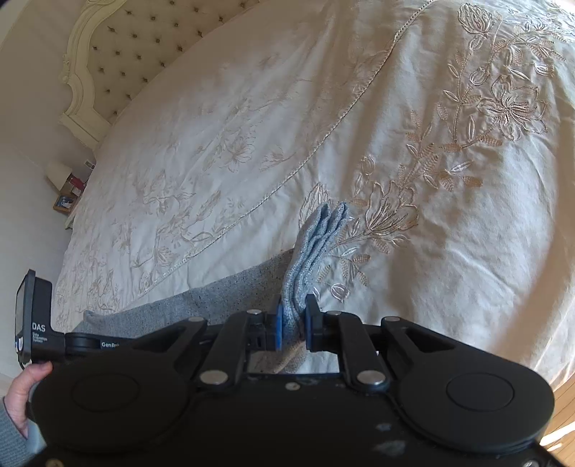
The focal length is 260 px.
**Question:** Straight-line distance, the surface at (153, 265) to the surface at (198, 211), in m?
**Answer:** ~0.124 metres

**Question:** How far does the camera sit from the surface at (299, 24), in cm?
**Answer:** ~60.8 centimetres

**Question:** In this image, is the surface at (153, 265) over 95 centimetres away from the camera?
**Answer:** Nope

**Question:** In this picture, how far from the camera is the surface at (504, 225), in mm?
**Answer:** ~144 millimetres

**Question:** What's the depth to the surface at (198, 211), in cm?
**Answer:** ~41.1 centimetres

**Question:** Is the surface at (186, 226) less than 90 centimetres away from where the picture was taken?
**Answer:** Yep

